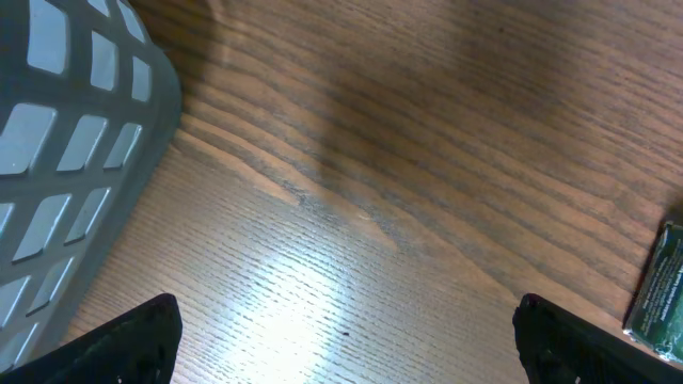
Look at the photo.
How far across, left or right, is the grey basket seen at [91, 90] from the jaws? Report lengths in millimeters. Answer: left by 88 millimeters
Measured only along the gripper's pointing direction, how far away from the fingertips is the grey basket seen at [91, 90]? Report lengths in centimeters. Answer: 5.3 centimeters
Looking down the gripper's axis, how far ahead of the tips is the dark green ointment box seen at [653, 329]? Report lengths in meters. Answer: 0.054 meters
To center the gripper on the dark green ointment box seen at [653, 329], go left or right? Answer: right
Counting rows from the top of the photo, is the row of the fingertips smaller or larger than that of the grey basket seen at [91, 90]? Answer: larger
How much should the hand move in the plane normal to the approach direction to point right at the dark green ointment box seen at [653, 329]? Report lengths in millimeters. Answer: right by 155 millimeters, down by 65 millimeters
